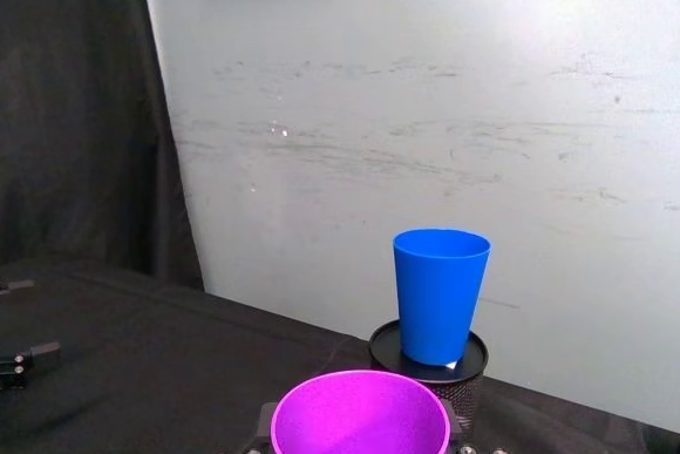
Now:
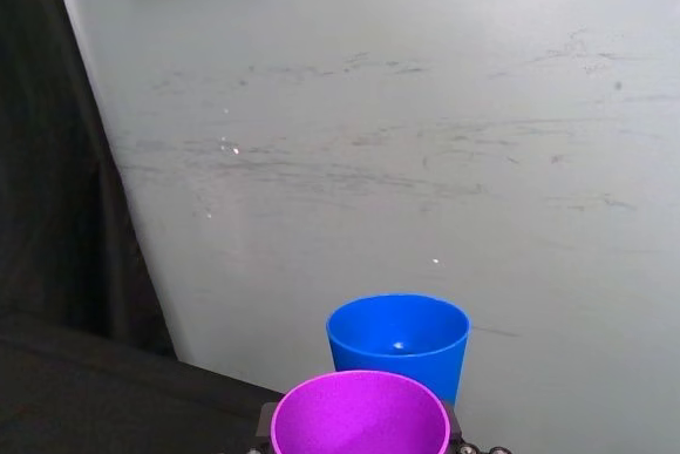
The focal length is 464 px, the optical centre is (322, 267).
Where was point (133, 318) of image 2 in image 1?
[174, 278]
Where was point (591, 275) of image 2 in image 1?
[584, 256]
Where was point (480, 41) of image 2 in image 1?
[507, 55]
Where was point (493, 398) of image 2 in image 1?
[493, 363]
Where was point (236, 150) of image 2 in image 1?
[285, 133]
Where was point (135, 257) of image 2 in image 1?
[182, 223]
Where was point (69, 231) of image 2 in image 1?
[129, 194]
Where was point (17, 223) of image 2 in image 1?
[88, 182]
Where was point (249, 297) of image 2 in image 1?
[282, 265]
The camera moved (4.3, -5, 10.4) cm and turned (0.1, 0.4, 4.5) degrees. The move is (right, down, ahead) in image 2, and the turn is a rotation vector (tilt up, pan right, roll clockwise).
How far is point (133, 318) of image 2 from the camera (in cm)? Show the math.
Same point in image 1: (174, 278)
Lens distortion: small
With the camera's turn undone = (174, 278) rotated by (-0.1, -0.4, -4.5) degrees = (172, 291)
Parallax in x = 172 − 133 = 39 px
Pixels from centre = 172 − 322 = -150 px
Depth = (focal length × move right − pixels from centre × move ahead) ÷ parallax = (464 × 4.3 − (-150) × 10.4) ÷ 39 = (1995.2 − (-1560)) ÷ 39 = 3555.2 ÷ 39 = 91.2 cm
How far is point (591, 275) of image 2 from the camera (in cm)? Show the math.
Same point in image 1: (584, 256)
Lens distortion: small
With the camera's turn undone = (584, 256) rotated by (-0.1, -0.4, -4.5) degrees = (578, 237)
Parallax in y = 237 − 275 = -38 px
Pixels from centre = 237 − 267 = -30 px
Depth = (focal length × move down − pixels from centre × move ahead) ÷ parallax = (464 × (-5) − (-30) × 10.4) ÷ (-38) = (-2320 − (-312)) ÷ (-38) = -2008 ÷ (-38) = 52.8 cm
